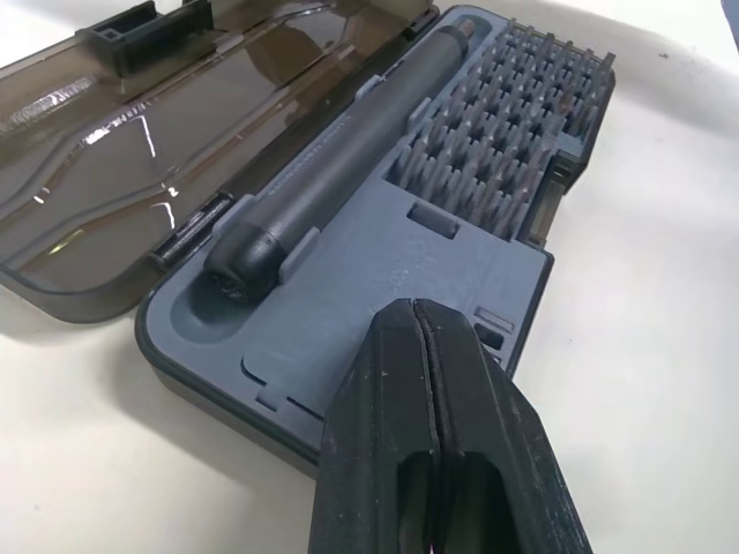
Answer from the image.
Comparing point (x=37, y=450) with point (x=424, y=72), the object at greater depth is point (x=424, y=72).
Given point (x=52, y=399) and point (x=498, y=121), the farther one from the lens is point (x=498, y=121).
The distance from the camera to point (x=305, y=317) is 10.0 centimetres.
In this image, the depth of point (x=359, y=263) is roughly 11.2 centimetres.
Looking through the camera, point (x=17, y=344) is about 10.7 centimetres away.
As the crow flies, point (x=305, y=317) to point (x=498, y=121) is 9.9 centimetres.
